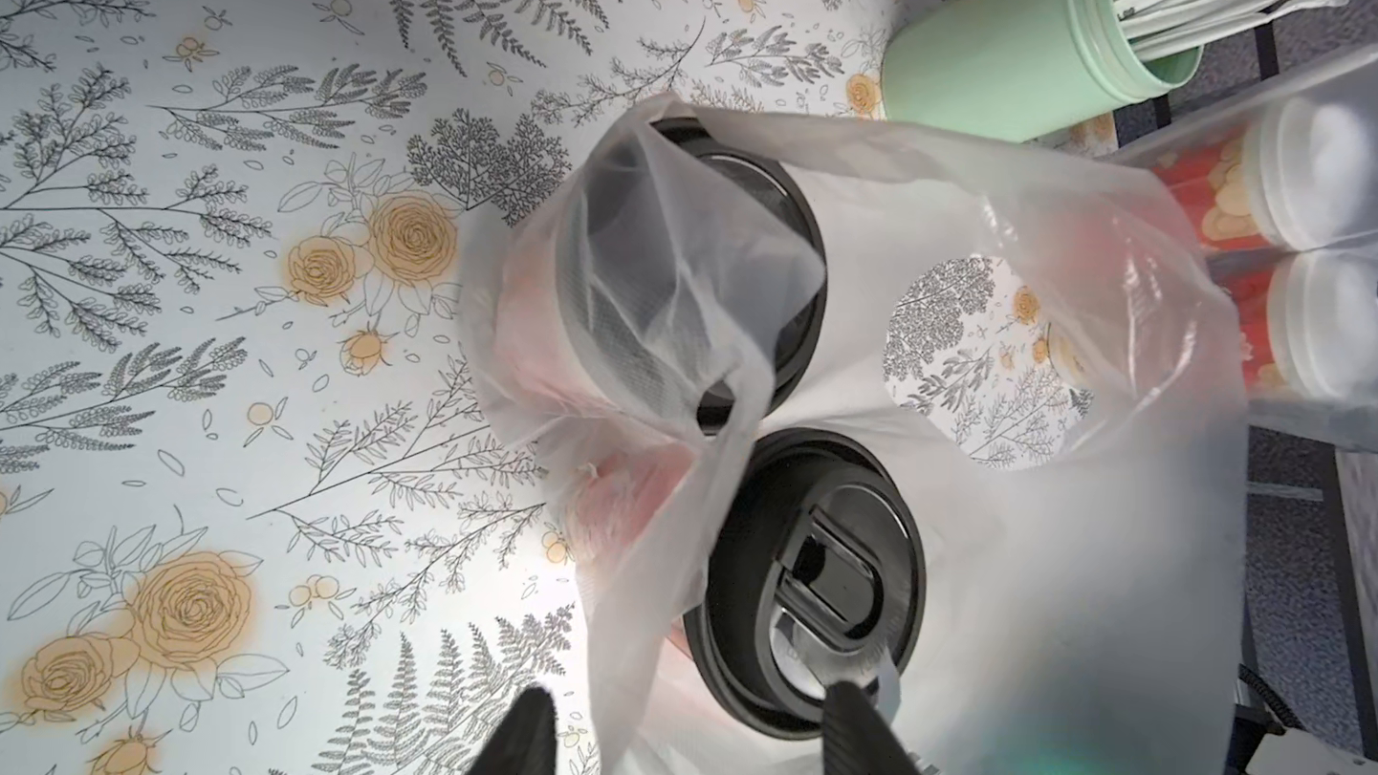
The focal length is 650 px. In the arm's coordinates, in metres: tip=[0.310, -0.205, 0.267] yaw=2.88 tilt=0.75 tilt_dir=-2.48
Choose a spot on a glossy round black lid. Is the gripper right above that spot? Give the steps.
Glossy round black lid: at (804, 580)
Going straight down, the gripper lands at: (427, 513)
Gap right in the image ≈ 0.080 m
Gap up in the image ≈ -0.004 m
Image right, in the arm's axes = (cos(yaw), sin(yaw)) = (cos(2.88), sin(2.88)) = (-0.966, 0.259)
Image up, in the arm's axes = (-sin(yaw), cos(yaw)) = (-0.259, -0.966)
Move = gap right * image right + gap up * image up = 0.080 * (-0.966, 0.259) + (-0.004) * (-0.259, -0.966) = (-0.076, 0.025) m
Target = tip + move = (0.310, -0.205) + (-0.076, 0.025) = (0.234, -0.180) m
Distance to move = sqrt((-0.076)^2 + 0.025^2) = 0.080 m
Lined up (within 0.02 m)? 0.080 >= 0.02, so no
